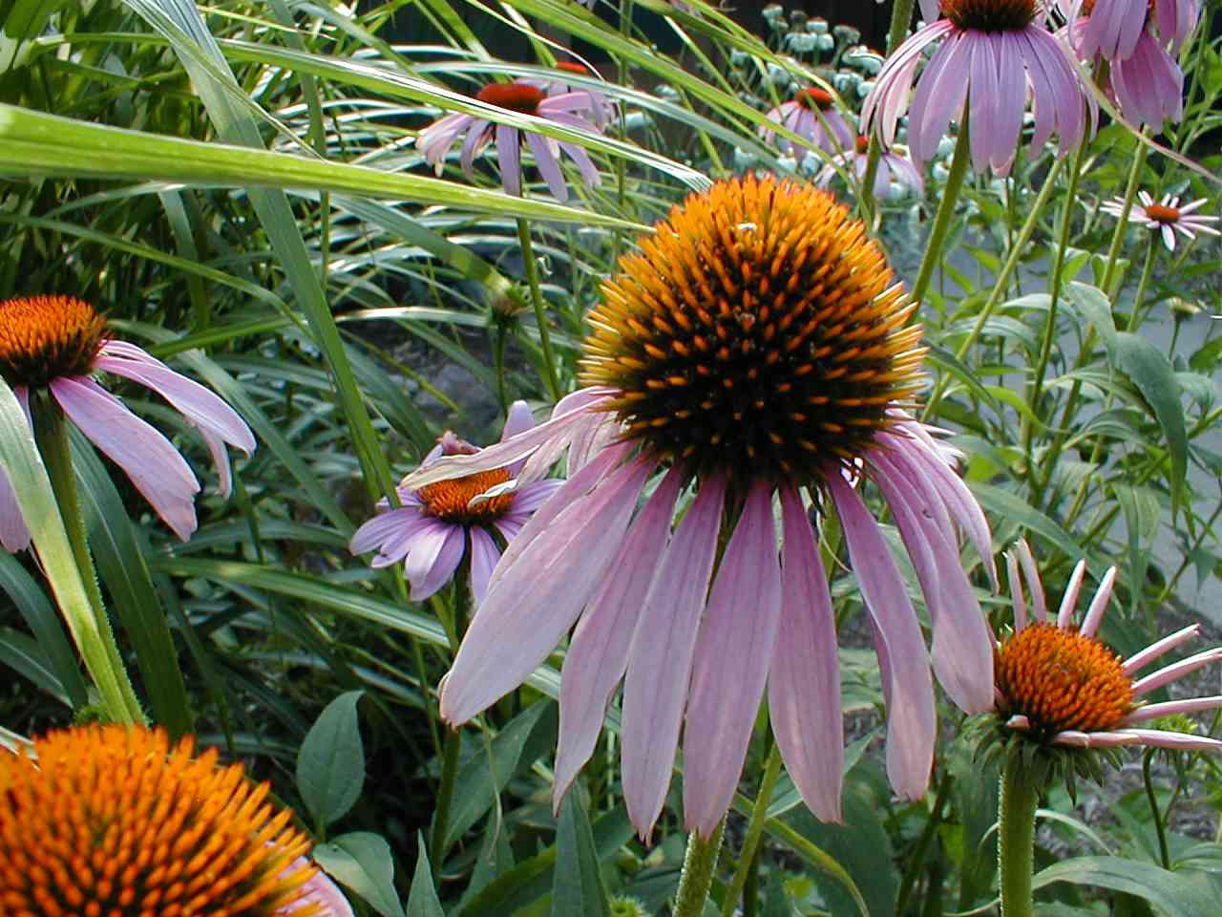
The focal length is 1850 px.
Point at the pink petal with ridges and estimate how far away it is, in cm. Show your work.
Location: (664, 658)
Edge pixels: (641, 837), (706, 479)
Span in pixels = sqrt((706 - 641)^2 + (837 - 479)^2) = 364 px
Actual span: about 4.1 cm
Depth = focal length * actual span / span in pixels = 1850 * 4.1 / 364 = 20.8 cm
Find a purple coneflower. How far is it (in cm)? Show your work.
Location: (715, 450)
Edge pixels: (685, 821), (789, 181)
Span in pixels = sqrt((789 - 685)^2 + (821 - 181)^2) = 648 px
Actual span: about 8.1 cm
Depth = focal length * actual span / span in pixels = 1850 * 8.1 / 648 = 23.1 cm
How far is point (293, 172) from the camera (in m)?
0.168
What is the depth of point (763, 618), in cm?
21.4
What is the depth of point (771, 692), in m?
0.213
